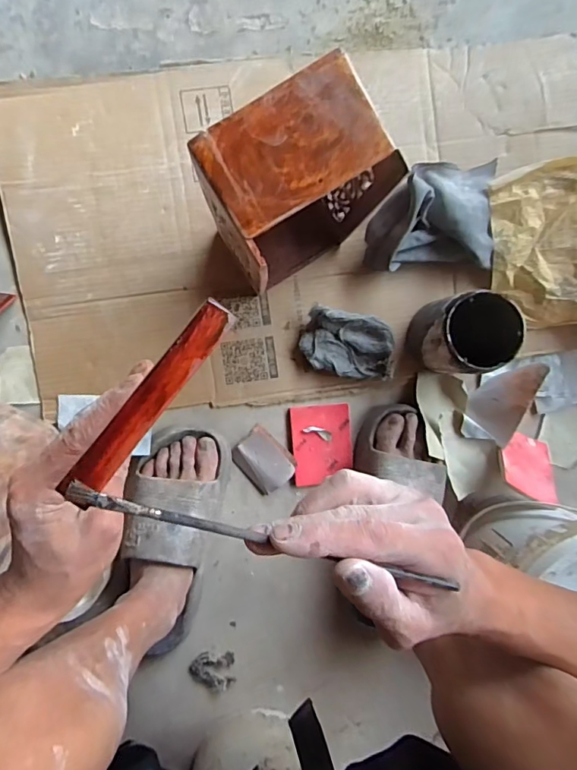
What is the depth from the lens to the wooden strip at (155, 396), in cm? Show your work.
Edge pixels: (216, 301), (61, 495)
Physical size across the view: about 12.4 cm
Apparent size = sqrt((216 - 61)^2 + (495 - 301)^2) = 248 px
Focal length: about 490 px
Distance from the camera = focal length * physical size / apparent size = 490 * 12.4 / 248 = 24.5 cm
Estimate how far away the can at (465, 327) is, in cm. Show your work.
Edge pixels: (406, 332), (524, 332)
Physical size across the view: about 13.3 cm
Apparent size = 524 - 406 = 118 px
Distance from the camera = focal length * physical size / apparent size = 490 * 13.3 / 118 = 55.2 cm
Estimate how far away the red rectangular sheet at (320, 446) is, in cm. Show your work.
Edge pixels: (316, 404), (316, 486)
Physical size across the view: about 10.2 cm
Apparent size = 486 - 404 = 82 px
Distance from the camera = focal length * physical size / apparent size = 490 * 10.2 / 82 = 61.0 cm
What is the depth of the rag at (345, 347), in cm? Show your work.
Edge pixels: (299, 335), (394, 354)
Physical size across the view: about 11.8 cm
Apparent size = sqrt((394 - 299)^2 + (354 - 335)^2) = 97 px
Distance from the camera = focal length * physical size / apparent size = 490 * 11.8 / 97 = 59.6 cm
